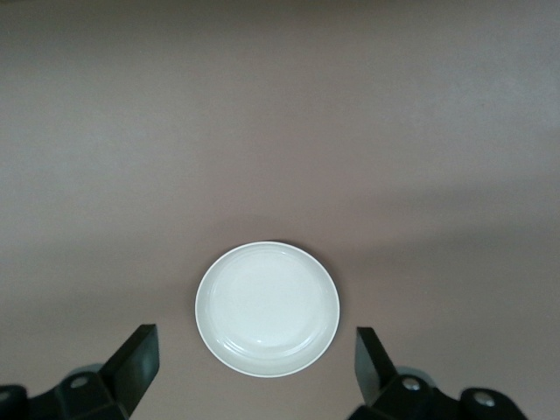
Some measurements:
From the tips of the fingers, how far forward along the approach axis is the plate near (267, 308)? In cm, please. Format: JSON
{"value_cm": 30.4}
